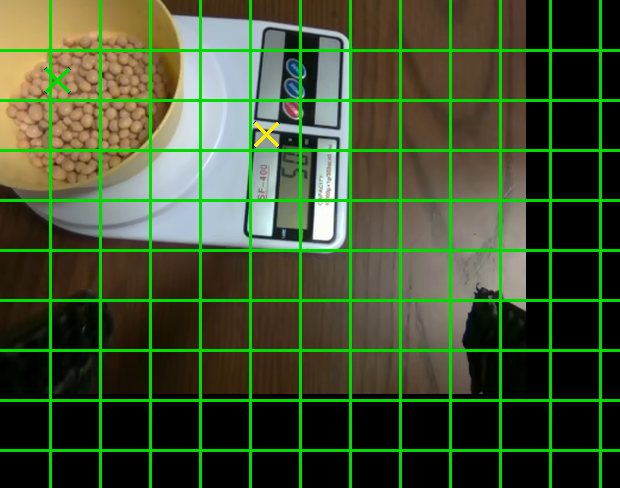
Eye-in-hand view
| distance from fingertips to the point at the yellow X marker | 162 millimetres |
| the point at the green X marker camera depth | 222 millimetres |
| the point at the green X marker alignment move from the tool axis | left 135 millimetres; up 27 millimetres |
